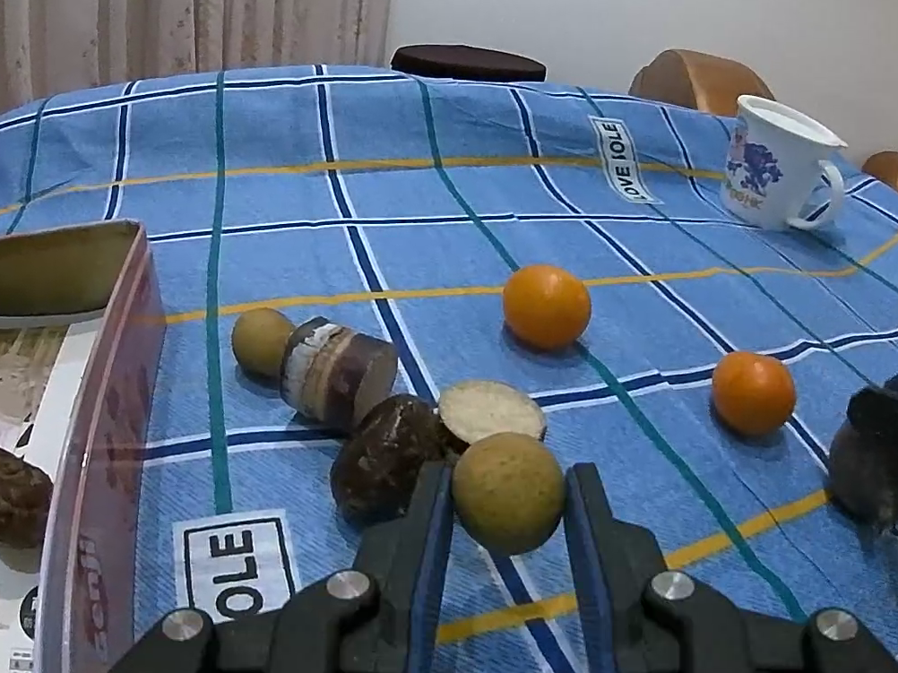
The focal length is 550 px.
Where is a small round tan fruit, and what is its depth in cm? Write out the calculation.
Position in the image: (509, 491)
Opposite edges: (497, 434), (521, 553)
Span in pixels = √((521 - 497)² + (553 - 434)²) = 121 px
True span ≈ 2.6 cm
Depth = focal length × true span / span in pixels = 550 × 2.6 / 121 = 11.8 cm
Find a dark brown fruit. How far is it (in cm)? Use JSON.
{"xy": [375, 471], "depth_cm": 13.9}
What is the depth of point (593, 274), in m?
0.298
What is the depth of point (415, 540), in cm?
9.1
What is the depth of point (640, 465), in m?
0.190
